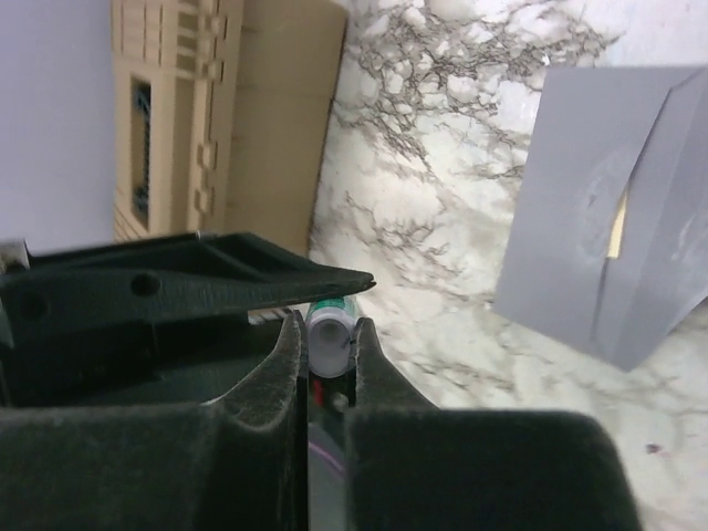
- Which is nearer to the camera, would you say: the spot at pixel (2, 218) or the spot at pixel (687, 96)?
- The spot at pixel (687, 96).
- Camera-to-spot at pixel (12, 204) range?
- 589 millimetres.
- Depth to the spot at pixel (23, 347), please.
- 143 millimetres.
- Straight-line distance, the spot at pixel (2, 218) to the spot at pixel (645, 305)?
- 760 millimetres.
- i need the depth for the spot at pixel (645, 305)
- 323 millimetres.
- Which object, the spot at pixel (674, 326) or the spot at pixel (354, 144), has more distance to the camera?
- The spot at pixel (354, 144).
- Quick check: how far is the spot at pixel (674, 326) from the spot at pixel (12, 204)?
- 767 millimetres.
